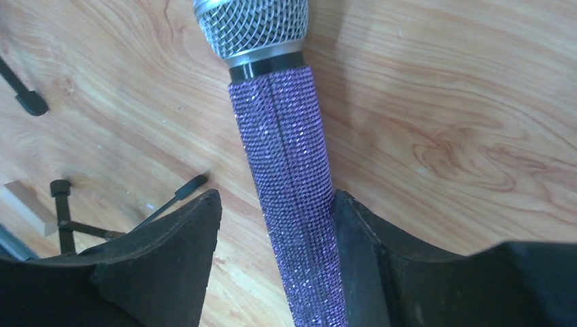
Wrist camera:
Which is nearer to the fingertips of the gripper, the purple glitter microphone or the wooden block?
The purple glitter microphone.

